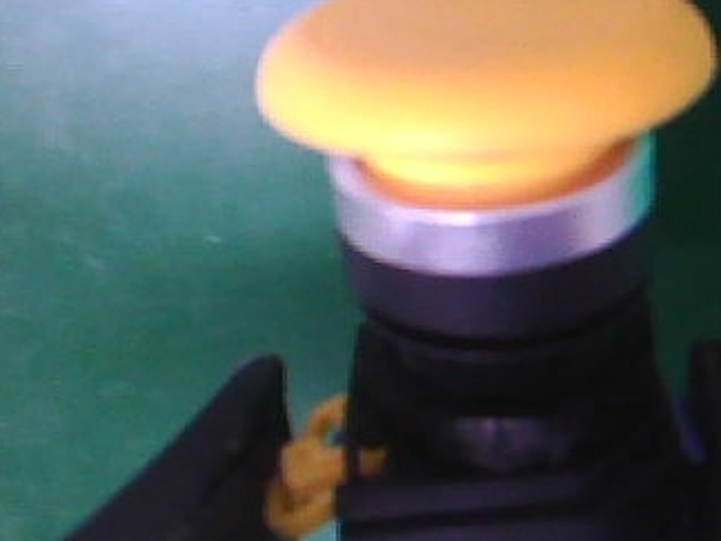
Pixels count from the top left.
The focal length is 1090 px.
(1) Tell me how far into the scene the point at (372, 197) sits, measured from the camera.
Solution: 0.09 metres
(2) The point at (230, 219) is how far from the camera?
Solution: 0.16 metres
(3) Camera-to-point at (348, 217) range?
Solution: 0.10 metres
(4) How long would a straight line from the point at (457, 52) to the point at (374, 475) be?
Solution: 0.04 metres
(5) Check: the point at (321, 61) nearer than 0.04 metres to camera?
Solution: No
